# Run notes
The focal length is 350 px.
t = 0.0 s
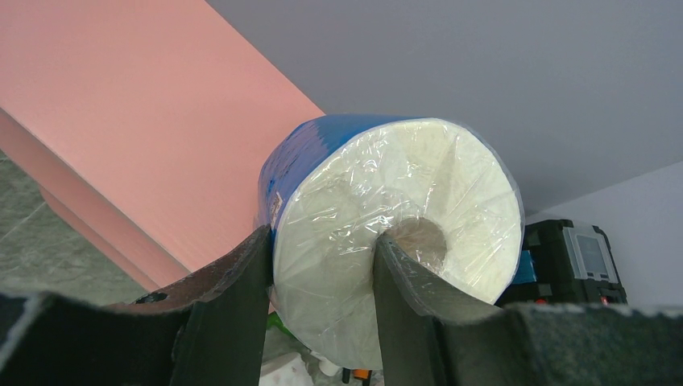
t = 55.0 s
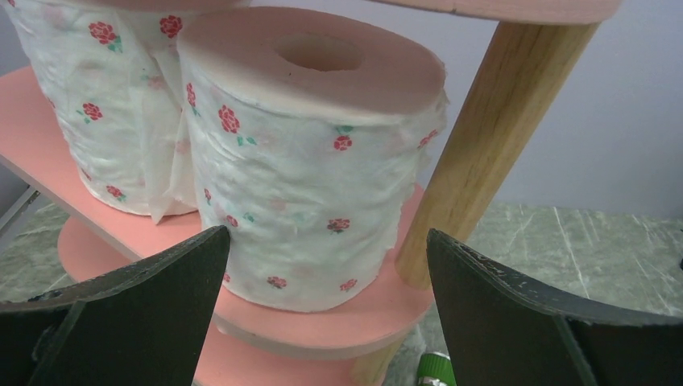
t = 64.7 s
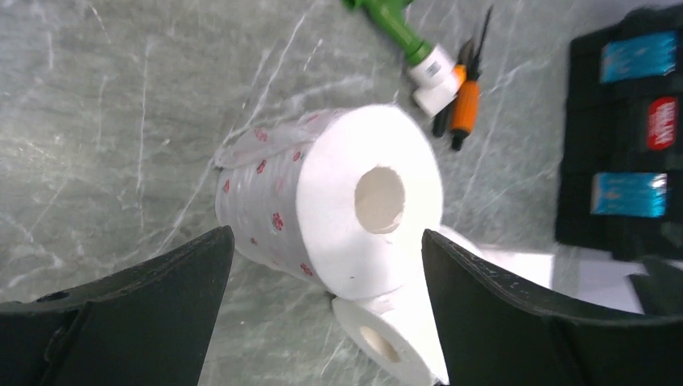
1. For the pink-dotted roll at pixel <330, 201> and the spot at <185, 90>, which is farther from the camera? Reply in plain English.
Seen from the camera, of the pink-dotted roll at pixel <330, 201> and the spot at <185, 90> the further one is the spot at <185, 90>.
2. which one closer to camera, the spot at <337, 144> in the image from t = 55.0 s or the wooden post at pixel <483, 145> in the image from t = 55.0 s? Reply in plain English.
Between the spot at <337, 144> in the image from t = 55.0 s and the wooden post at pixel <483, 145> in the image from t = 55.0 s, the one that comes first in depth is the spot at <337, 144> in the image from t = 55.0 s.
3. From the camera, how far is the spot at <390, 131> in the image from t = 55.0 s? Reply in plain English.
The image puts the spot at <390, 131> in the image from t = 55.0 s at a depth of 11.2 cm.
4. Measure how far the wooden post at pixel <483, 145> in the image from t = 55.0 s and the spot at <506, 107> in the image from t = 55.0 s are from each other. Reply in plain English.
The estimated distance from the spot at <506, 107> in the image from t = 55.0 s to the wooden post at pixel <483, 145> in the image from t = 55.0 s is 1.8 cm.
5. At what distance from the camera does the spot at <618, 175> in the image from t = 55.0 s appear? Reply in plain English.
The range from the camera to the spot at <618, 175> in the image from t = 55.0 s is 57.9 cm.
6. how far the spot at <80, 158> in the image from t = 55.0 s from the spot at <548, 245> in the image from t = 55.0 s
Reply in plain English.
The distance from the spot at <80, 158> in the image from t = 55.0 s to the spot at <548, 245> in the image from t = 55.0 s is 59.1 cm.
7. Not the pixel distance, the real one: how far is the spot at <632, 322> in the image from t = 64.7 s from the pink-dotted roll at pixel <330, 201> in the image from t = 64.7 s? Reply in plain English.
As the crow flies, the spot at <632, 322> in the image from t = 64.7 s to the pink-dotted roll at pixel <330, 201> in the image from t = 64.7 s is 13.6 cm.
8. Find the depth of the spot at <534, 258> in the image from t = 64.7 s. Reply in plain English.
The spot at <534, 258> in the image from t = 64.7 s is at a depth of 33.6 cm.
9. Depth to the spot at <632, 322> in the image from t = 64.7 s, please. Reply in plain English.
The range from the camera to the spot at <632, 322> in the image from t = 64.7 s is 4.3 cm.
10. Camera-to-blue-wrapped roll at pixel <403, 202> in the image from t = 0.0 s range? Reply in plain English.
The estimated depth of the blue-wrapped roll at pixel <403, 202> in the image from t = 0.0 s from the camera is 13.6 cm.
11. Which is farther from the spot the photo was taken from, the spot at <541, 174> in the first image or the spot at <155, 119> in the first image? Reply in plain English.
Out of the spot at <541, 174> in the first image and the spot at <155, 119> in the first image, the one further from the camera is the spot at <541, 174> in the first image.
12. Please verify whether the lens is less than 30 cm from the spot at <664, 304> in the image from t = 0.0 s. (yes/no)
No
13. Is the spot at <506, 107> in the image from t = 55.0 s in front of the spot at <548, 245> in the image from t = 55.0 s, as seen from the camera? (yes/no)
Yes
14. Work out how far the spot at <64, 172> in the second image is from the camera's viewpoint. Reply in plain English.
From where the picture was taken, the spot at <64, 172> in the second image is about 22.3 cm away.
